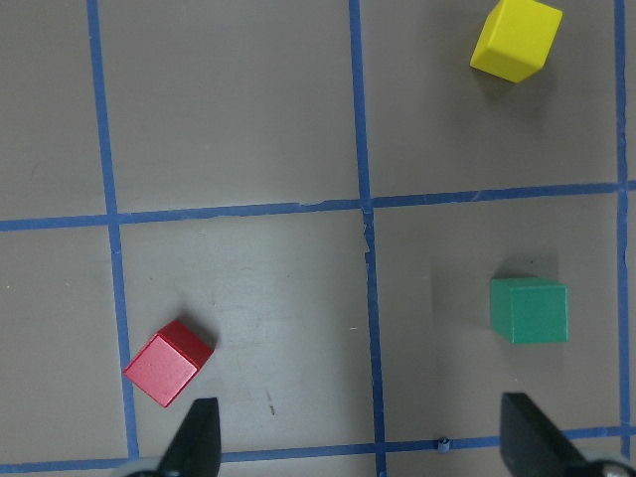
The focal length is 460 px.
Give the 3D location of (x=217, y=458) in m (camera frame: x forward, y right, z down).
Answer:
(0.143, -0.032, 0.068)

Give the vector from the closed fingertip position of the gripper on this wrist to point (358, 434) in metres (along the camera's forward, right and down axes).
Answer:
(0.291, 0.024, 0.133)

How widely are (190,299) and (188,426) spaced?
33.0 centimetres

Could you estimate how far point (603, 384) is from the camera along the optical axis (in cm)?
44.7

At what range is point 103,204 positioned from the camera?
43.6cm

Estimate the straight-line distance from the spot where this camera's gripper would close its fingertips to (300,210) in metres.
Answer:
0.29

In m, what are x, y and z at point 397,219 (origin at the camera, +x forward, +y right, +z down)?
(0.437, 0.072, -0.020)

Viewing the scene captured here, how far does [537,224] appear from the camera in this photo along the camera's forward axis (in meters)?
0.44

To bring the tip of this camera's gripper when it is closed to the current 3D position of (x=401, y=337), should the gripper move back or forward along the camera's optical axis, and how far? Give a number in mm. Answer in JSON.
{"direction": "forward", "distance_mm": 284}

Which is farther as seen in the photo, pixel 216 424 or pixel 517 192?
pixel 517 192

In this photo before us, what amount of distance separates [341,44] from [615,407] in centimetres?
43.8

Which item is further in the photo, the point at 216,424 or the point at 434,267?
the point at 434,267

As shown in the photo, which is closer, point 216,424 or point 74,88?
point 216,424

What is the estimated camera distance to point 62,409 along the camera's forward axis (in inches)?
17.73

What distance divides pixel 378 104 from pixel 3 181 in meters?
0.36

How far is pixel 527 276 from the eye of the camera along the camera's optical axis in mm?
440

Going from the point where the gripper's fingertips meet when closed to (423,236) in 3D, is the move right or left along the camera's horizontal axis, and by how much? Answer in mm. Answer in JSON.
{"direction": "right", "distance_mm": 86}

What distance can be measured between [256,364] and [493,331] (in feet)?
0.76

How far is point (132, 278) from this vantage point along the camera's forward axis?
1.448ft

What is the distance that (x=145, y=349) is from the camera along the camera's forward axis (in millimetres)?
395

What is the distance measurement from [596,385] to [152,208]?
1.512ft

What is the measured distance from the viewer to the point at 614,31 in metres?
0.42

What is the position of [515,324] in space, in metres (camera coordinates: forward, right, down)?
(0.394, 0.166, 0.072)

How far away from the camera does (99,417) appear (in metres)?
0.45

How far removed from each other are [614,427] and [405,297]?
0.24 metres
